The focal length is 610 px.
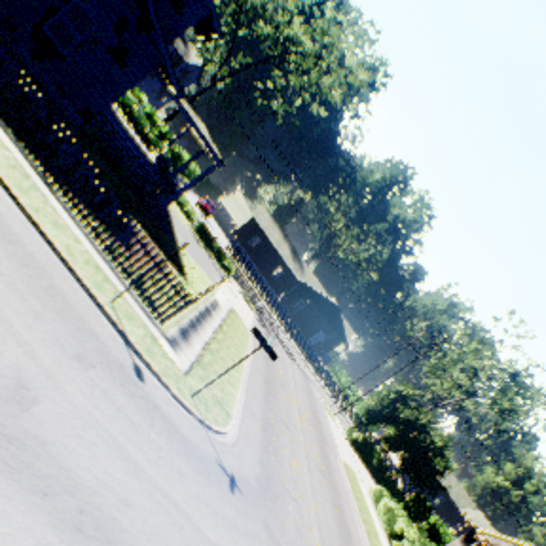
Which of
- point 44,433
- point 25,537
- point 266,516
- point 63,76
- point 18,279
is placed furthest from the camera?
point 63,76

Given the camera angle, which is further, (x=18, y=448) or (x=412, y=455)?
(x=412, y=455)

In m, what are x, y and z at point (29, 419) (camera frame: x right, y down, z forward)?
(-3.23, 1.98, 7.90)

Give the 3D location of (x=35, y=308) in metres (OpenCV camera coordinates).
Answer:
(-4.10, 0.68, 10.68)

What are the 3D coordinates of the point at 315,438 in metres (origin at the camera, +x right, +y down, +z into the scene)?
(2.29, 8.97, 31.38)

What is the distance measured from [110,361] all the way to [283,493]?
779 centimetres

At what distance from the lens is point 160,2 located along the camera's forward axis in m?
32.6

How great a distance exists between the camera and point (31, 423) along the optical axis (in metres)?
7.87

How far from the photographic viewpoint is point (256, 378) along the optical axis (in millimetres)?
27364

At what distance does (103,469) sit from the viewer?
8.65 meters

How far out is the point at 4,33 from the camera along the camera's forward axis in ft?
74.4

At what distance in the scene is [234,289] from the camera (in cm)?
4512

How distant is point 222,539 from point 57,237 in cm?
783

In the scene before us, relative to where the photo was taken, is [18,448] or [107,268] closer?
[18,448]

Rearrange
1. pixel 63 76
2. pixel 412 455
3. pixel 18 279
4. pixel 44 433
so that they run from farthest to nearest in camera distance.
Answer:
pixel 412 455 > pixel 63 76 > pixel 18 279 > pixel 44 433

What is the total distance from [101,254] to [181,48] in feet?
239

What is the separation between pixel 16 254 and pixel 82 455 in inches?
188

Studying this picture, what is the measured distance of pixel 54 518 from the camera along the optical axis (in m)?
6.77

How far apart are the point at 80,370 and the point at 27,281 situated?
6.53 feet

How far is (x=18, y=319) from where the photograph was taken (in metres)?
9.76

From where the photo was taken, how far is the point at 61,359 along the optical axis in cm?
1014

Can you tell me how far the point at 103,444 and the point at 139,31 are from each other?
17.9 metres
